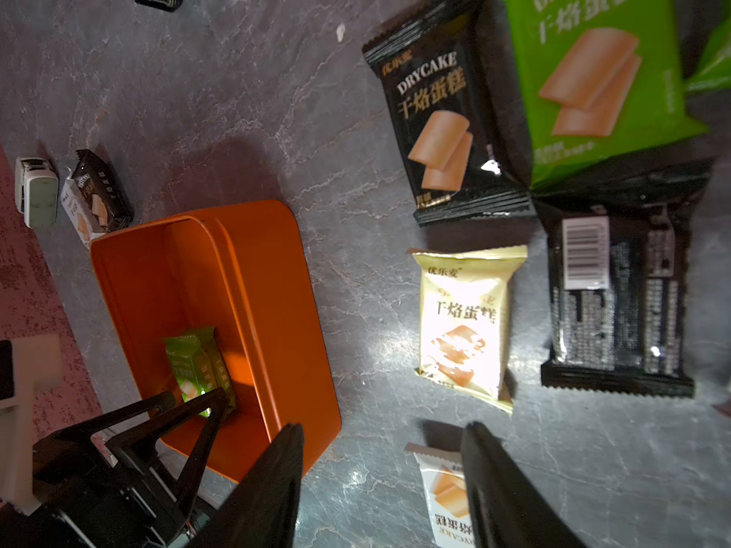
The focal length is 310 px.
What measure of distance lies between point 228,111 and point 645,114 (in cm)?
23.3

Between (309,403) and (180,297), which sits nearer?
(309,403)

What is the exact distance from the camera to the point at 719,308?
11.1 centimetres

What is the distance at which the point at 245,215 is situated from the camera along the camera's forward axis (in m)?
0.19

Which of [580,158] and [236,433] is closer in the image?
[580,158]

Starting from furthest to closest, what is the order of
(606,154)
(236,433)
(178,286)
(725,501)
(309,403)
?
(178,286) → (236,433) → (309,403) → (725,501) → (606,154)

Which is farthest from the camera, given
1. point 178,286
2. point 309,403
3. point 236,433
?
point 178,286

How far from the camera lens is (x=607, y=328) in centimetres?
12.0

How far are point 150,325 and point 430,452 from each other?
27.3 cm

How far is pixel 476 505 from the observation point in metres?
0.08

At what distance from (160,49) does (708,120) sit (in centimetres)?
32.9

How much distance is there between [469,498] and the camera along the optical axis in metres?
0.08

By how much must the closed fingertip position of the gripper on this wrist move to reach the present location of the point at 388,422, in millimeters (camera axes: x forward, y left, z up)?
(124, -12, -49)

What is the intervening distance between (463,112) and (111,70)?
1.090 feet

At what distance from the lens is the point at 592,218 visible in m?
0.11

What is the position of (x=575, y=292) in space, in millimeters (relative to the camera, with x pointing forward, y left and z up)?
(122, -85, -7)

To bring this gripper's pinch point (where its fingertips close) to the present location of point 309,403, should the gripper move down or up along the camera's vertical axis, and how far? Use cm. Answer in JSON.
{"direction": "down", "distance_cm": 3.5}

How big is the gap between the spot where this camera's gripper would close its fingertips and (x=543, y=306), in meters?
0.10

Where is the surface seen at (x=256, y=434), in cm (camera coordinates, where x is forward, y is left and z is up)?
(28.6, 9.8, -13.6)

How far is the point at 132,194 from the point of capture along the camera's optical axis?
0.33 metres

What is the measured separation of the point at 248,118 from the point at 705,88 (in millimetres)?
227

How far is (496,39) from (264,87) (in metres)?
0.14

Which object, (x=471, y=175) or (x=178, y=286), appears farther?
(x=178, y=286)

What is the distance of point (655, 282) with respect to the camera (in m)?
0.11

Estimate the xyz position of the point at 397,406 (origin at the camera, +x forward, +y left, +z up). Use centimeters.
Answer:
(21.1, -2.2, -8.4)

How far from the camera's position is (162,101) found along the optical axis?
25.7 centimetres

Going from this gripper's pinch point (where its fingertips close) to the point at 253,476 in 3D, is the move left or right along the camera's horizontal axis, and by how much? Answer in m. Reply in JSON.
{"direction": "left", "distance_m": 0.031}
